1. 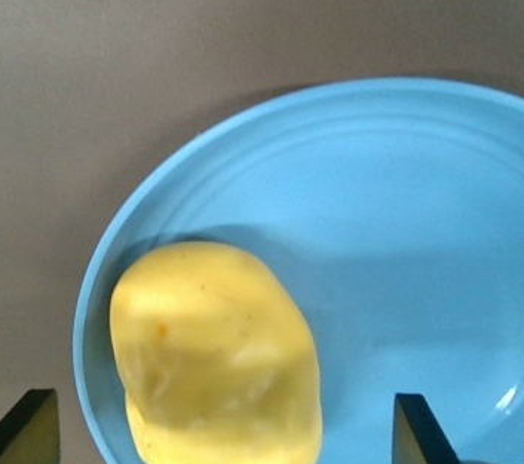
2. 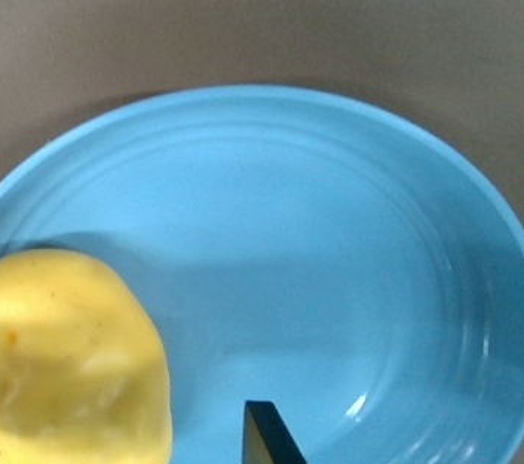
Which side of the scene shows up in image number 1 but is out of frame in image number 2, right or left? left
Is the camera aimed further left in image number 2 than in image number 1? no
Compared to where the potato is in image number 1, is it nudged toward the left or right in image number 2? left
